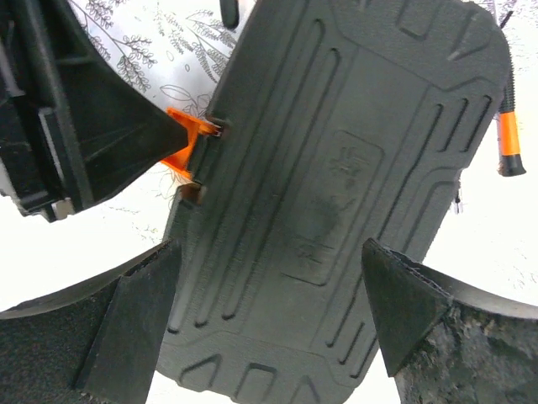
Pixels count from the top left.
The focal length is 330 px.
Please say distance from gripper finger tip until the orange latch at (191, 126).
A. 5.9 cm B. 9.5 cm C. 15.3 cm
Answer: B. 9.5 cm
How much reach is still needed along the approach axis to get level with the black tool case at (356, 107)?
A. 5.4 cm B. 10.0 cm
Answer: A. 5.4 cm
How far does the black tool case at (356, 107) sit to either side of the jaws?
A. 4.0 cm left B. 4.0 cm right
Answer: B. 4.0 cm right
